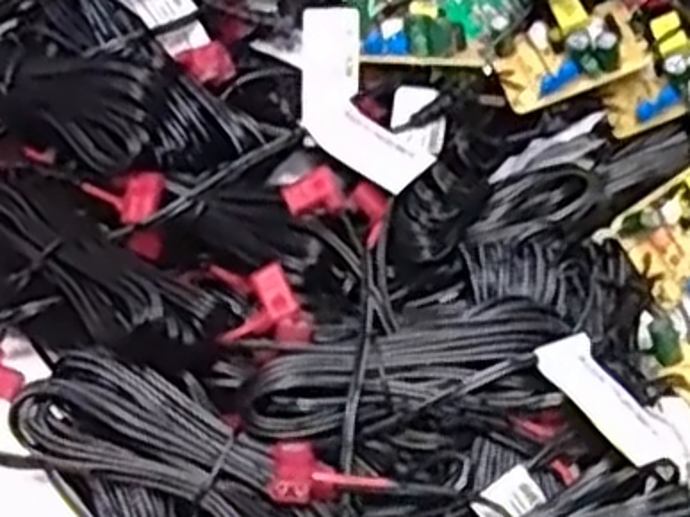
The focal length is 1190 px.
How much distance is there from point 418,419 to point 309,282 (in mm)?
62

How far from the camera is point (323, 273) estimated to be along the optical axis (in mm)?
381

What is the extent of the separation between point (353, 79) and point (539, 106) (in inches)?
2.56

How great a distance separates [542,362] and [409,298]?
0.195 ft

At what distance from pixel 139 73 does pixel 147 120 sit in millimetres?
15

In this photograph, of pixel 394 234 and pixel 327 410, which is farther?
pixel 394 234

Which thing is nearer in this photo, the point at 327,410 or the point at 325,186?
the point at 327,410

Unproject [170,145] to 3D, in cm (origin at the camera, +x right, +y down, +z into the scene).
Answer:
(-5.6, -3.6, 39.1)

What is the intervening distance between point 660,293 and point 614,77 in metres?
0.078

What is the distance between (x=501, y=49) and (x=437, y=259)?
0.092 meters

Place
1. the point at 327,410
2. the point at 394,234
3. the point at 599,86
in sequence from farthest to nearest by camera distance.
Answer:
the point at 599,86 > the point at 394,234 > the point at 327,410

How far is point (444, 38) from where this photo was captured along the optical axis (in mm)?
408

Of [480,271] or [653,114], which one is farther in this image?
[653,114]

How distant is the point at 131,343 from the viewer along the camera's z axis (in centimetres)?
33.5

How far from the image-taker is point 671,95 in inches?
16.00

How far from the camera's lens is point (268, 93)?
1.320 ft

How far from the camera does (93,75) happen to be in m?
0.388

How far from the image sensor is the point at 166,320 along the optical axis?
0.335 meters

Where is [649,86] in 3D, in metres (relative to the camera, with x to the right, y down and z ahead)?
(0.107, -0.061, 0.413)

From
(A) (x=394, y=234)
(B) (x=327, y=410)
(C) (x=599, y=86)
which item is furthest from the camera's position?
(C) (x=599, y=86)

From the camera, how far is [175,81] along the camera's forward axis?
15.42 inches

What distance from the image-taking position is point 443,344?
0.343m

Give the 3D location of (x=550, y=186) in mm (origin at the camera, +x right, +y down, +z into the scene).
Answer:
(67, -24, 387)
